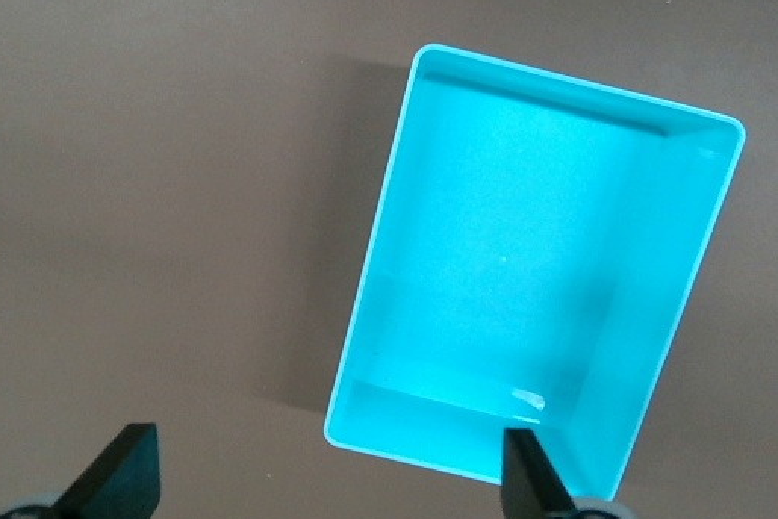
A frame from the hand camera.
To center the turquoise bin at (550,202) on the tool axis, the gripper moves 17.2 centimetres to the right and 4.0 centimetres up.
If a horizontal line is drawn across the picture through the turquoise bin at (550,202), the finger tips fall below it.
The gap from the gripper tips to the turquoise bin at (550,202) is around 40.9 centimetres.
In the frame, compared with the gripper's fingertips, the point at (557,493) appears lower.
